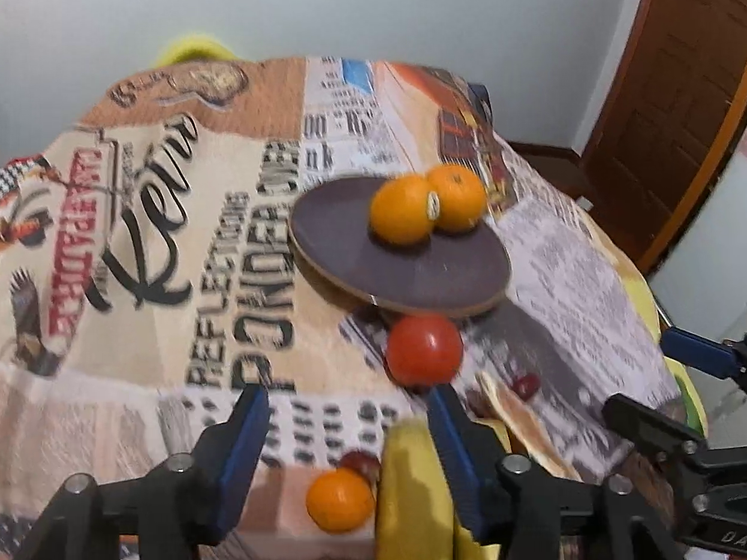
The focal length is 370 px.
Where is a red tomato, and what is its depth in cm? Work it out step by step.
Pixel: (425, 351)
Endpoints: (384, 351), (463, 351)
Apparent size = 463 - 384 = 79 px
True size ≈ 4.8 cm
Distance from the camera = focal length * true size / apparent size = 370 * 4.8 / 79 = 22.5 cm
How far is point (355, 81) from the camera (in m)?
0.52
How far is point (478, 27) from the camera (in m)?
1.18
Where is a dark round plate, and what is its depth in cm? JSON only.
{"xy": [410, 271], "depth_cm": 29.5}
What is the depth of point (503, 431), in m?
0.18
